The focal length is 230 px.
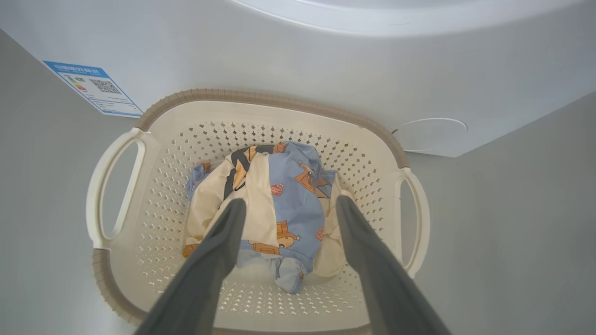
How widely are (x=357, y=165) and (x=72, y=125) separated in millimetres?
439

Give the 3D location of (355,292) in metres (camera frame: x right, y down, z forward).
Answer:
(0.066, 0.149, 0.261)

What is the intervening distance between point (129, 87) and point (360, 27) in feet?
0.849

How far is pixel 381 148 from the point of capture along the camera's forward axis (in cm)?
26.5

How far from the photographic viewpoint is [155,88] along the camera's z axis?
262 millimetres

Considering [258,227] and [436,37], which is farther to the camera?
[258,227]

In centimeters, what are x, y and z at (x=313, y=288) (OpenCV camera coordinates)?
(2.1, 16.6, 30.2)

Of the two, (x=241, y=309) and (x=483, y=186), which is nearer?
(x=241, y=309)

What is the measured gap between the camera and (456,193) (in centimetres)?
39.7

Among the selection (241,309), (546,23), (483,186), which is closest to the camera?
(546,23)

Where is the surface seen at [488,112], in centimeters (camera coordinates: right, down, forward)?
(22.3, -5.8, 26.1)

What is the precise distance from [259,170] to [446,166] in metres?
0.337

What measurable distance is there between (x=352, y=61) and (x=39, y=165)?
460 mm

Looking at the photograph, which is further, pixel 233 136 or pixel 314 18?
pixel 233 136

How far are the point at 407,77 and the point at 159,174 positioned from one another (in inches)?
10.92

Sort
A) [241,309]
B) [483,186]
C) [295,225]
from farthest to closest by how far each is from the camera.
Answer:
[483,186]
[295,225]
[241,309]

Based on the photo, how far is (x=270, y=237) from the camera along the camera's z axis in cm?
29.0

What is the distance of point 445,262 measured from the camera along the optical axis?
35.7 centimetres

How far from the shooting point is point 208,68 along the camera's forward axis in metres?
0.226

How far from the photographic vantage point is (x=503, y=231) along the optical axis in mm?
385

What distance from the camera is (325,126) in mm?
278

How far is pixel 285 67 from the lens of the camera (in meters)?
0.219

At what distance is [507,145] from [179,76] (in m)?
0.583
